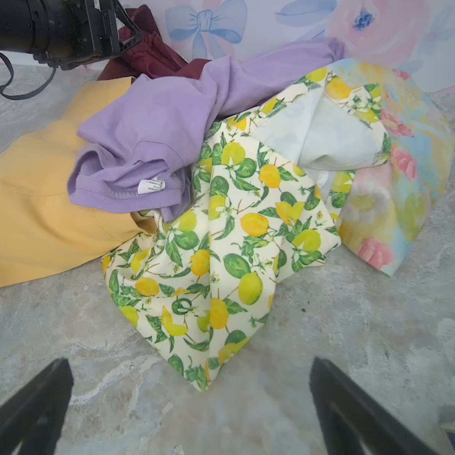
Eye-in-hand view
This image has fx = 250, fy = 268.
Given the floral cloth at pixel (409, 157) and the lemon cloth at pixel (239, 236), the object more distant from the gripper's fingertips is the floral cloth.
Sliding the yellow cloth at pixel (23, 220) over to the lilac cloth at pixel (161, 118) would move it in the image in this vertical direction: up.
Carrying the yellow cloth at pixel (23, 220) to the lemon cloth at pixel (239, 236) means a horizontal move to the right in the frame.
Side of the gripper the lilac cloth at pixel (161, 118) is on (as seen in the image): left
